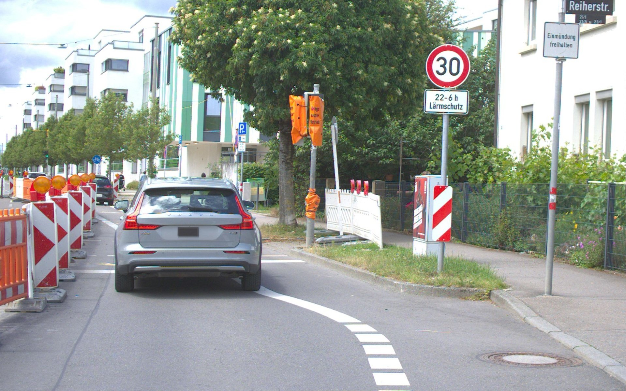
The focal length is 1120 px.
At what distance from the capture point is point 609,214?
1995 cm

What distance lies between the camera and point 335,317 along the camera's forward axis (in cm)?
1199

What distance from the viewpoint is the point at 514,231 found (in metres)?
21.1

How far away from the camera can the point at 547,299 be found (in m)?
12.9

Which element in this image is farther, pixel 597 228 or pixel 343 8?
pixel 343 8

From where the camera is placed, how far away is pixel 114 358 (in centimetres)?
920

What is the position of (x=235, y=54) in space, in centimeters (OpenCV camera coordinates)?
(-167, -301, 2478)

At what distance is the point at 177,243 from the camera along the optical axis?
13119 millimetres

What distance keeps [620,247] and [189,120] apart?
59.8m

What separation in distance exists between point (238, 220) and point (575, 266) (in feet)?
23.0

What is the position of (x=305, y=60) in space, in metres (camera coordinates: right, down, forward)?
(-0.11, -2.74, 23.49)

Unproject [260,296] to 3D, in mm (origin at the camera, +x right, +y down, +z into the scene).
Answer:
(-624, 1309, 13999)

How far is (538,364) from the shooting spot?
9.15m

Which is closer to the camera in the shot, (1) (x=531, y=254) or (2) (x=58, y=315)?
(2) (x=58, y=315)

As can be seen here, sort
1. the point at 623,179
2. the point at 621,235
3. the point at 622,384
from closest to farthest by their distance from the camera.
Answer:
the point at 622,384 < the point at 621,235 < the point at 623,179

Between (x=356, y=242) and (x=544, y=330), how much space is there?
474 inches

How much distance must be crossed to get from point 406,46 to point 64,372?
1822 cm

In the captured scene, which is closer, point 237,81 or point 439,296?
point 439,296

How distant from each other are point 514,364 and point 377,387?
1.62m

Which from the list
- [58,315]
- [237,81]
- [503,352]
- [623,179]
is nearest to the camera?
[503,352]

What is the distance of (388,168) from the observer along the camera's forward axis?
36.1 metres

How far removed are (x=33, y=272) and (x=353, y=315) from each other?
3.56m

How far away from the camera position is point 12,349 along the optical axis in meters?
9.50
